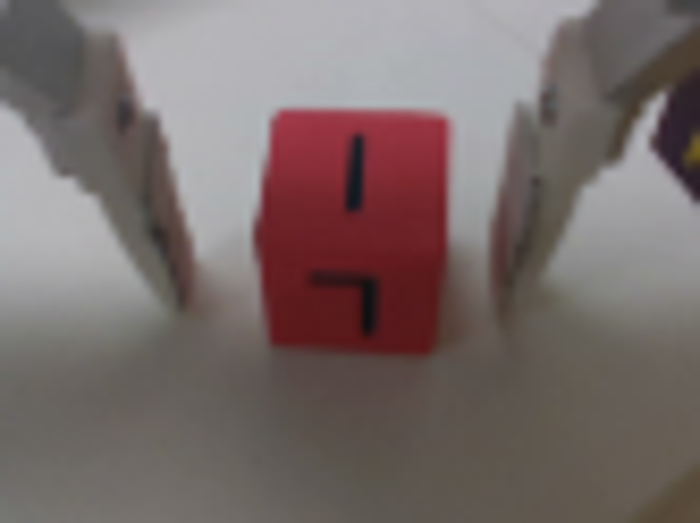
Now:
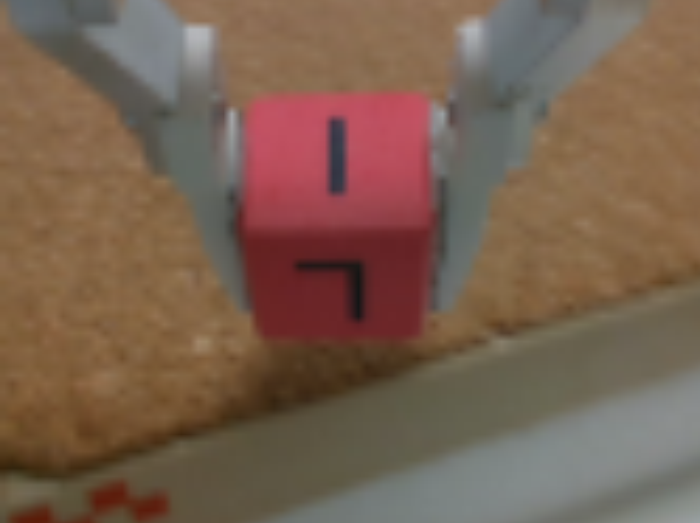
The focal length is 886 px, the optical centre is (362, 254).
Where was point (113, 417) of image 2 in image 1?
out of view
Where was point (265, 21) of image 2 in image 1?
out of view
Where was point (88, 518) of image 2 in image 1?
out of view
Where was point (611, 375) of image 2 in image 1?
out of view
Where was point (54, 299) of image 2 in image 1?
out of view
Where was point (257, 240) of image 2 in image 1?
moved
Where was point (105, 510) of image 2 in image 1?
out of view
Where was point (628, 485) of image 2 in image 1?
out of view
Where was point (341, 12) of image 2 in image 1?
out of view
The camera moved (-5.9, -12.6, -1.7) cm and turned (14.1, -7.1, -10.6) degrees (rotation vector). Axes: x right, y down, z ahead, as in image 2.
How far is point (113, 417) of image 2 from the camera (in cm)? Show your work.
Same point in image 1: out of view, so can't triangulate
Depth ≈ 19.7 cm
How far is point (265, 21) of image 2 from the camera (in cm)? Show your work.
Same point in image 1: out of view, so can't triangulate
Depth ≈ 35.5 cm
